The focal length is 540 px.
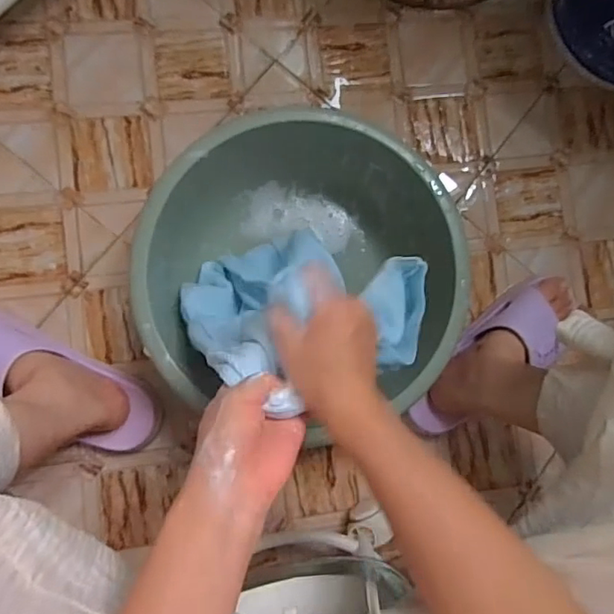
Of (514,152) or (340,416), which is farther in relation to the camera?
(514,152)

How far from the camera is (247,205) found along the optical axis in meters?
0.67

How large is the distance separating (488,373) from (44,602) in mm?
456

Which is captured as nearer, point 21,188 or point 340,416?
point 340,416

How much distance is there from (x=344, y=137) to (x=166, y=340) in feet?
1.02

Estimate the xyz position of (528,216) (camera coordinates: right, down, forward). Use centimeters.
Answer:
(29.8, -12.4, 69.8)

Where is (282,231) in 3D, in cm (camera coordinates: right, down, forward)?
(-2.8, -9.8, 67.9)

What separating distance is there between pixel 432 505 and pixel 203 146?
40.1cm

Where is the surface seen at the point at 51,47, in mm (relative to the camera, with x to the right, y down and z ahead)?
(-305, -318, 662)

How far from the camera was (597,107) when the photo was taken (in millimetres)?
689

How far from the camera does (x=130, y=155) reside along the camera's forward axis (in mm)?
670

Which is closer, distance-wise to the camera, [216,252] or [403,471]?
[403,471]

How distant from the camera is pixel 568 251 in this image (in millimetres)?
699

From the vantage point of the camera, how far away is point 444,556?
344mm

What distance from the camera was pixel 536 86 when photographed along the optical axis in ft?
2.29

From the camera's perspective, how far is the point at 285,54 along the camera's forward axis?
2.239 feet

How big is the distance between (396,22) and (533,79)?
20.2 cm

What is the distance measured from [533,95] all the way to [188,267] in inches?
19.95

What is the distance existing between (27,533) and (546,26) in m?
0.79

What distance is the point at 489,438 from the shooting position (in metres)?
0.69

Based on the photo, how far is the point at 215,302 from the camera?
1.957 feet
